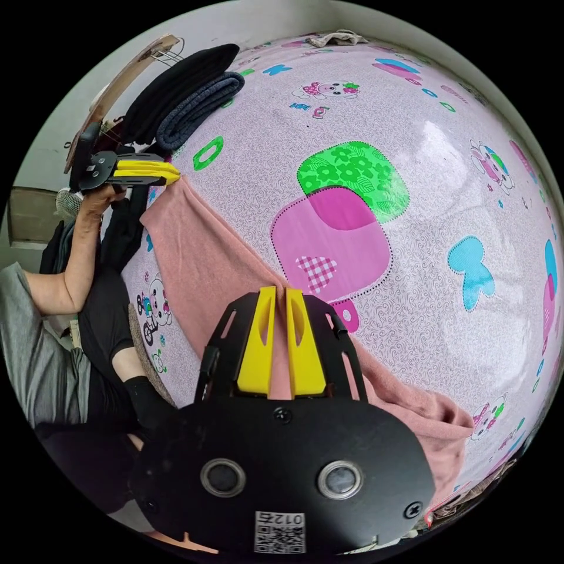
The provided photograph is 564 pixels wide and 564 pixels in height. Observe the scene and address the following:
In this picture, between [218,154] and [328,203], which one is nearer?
[328,203]

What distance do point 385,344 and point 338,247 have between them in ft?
0.435

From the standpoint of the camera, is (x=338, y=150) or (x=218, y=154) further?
(x=218, y=154)

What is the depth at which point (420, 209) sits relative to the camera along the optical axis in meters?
0.155

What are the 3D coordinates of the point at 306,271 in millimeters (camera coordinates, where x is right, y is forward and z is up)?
(29, 205, 21)

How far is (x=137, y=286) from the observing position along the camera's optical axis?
352 millimetres

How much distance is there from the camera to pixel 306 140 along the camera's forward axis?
0.668ft

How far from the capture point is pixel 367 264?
0.181 metres

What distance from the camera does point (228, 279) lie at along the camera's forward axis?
0.233 metres

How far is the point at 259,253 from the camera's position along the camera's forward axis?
226 millimetres

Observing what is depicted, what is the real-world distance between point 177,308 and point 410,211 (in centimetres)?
40.5

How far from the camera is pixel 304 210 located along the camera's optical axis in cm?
20.6

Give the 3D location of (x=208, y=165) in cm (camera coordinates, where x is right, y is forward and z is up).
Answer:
(-15.7, 26.9, 25.6)

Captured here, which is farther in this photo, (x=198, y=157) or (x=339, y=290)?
(x=198, y=157)

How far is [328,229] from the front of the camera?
7.72 inches

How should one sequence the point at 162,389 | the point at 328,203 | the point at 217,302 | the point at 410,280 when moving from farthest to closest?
the point at 162,389
the point at 217,302
the point at 328,203
the point at 410,280

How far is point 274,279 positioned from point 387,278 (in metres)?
0.138

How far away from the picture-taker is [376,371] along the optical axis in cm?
16.2

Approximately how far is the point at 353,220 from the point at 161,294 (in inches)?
15.26

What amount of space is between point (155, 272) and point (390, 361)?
47.1 centimetres

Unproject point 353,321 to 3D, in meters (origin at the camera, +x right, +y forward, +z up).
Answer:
(0.084, 0.185, -0.040)

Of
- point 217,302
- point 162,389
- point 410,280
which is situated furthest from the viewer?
point 162,389

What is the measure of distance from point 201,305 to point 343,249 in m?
0.230
